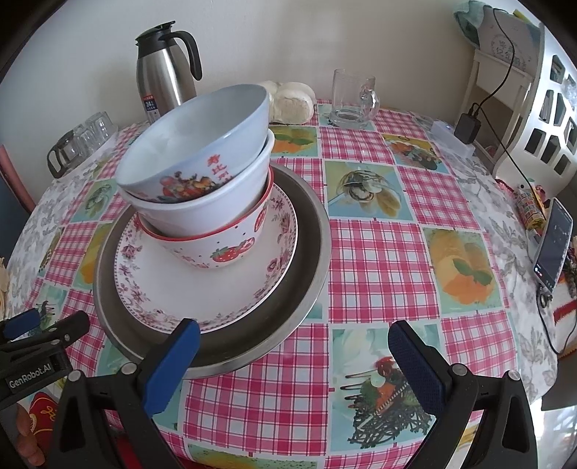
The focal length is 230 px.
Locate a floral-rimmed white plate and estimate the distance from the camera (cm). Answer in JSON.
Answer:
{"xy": [229, 289], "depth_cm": 17.8}

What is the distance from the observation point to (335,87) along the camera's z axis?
367 millimetres

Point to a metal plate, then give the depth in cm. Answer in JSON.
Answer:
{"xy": [307, 252], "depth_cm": 17.4}

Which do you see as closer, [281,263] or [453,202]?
[281,263]

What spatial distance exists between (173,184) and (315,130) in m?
0.360

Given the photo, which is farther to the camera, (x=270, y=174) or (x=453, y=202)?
(x=453, y=202)

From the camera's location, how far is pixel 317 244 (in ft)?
0.573

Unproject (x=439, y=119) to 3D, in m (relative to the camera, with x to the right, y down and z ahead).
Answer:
(0.467, -0.375, 0.527)

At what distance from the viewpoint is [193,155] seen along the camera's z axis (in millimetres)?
92

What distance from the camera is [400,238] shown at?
24.8 centimetres

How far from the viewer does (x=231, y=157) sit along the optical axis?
0.109m

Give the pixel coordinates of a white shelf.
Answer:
(525, 83)

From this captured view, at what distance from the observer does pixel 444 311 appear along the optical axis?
19.0 cm

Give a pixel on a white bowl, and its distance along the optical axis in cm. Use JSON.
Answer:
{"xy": [214, 208], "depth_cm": 12.0}

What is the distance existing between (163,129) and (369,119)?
37.8 centimetres

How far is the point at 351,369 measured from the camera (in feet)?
0.536

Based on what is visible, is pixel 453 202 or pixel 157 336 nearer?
pixel 157 336

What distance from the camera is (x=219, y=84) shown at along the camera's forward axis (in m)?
0.517

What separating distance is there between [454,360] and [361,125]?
1.409 ft

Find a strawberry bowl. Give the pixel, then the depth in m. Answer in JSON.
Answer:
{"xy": [229, 252], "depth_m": 0.166}

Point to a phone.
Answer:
(553, 245)

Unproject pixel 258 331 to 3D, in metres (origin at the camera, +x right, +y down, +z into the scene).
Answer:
(-0.020, 0.064, 0.139)

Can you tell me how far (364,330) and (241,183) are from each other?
163 mm
